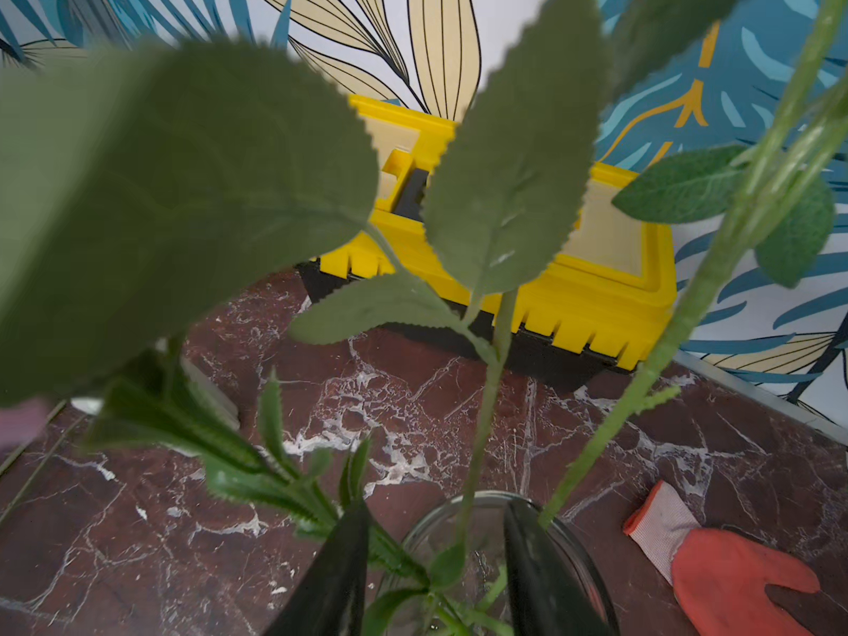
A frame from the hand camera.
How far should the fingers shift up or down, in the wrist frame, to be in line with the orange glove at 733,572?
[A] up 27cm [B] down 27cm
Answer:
B
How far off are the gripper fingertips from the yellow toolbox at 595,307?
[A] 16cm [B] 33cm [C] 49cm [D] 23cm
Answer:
D
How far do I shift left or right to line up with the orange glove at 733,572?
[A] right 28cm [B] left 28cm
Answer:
A
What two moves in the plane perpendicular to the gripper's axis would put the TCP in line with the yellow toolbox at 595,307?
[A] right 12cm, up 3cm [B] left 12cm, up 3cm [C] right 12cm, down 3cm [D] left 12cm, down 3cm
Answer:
C
